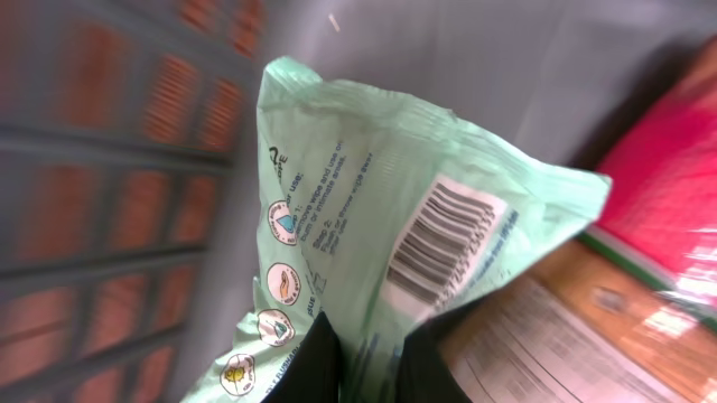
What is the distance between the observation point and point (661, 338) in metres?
0.087

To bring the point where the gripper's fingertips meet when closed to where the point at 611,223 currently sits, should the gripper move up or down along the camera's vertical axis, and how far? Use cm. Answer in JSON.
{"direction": "up", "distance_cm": 2.8}

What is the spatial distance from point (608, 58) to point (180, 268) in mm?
170

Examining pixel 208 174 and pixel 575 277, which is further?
pixel 208 174

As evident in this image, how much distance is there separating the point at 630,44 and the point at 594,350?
9.8cm

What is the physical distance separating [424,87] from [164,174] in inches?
3.81

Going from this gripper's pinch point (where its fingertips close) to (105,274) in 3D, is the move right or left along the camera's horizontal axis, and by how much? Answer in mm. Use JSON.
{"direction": "left", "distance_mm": 78}

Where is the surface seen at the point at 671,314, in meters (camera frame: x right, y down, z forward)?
(0.074, 0.027, 0.086)

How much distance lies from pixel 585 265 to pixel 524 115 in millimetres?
58

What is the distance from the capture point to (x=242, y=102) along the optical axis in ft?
0.448

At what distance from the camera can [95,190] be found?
0.100 m

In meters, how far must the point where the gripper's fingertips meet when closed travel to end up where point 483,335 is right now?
0.041

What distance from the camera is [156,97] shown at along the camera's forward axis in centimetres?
10.5

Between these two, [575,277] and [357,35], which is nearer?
[575,277]

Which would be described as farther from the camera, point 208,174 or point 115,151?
point 208,174

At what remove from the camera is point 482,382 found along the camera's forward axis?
0.340ft

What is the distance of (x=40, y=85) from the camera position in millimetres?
80

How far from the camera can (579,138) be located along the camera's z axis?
0.405 feet

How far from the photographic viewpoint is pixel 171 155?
118 millimetres

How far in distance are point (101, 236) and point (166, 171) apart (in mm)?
27

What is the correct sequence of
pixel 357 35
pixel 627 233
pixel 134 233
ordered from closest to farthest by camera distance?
pixel 627 233, pixel 134 233, pixel 357 35

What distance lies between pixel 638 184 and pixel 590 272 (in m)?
0.027

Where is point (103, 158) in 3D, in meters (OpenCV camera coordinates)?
(-0.070, -0.012, 0.098)

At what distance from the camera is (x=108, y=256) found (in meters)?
0.110

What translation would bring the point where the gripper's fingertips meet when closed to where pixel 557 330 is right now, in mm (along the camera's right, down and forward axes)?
(53, 0, 1)

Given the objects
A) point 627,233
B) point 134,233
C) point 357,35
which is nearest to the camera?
point 627,233

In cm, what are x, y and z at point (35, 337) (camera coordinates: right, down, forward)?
(-8.9, 3.7, 9.9)
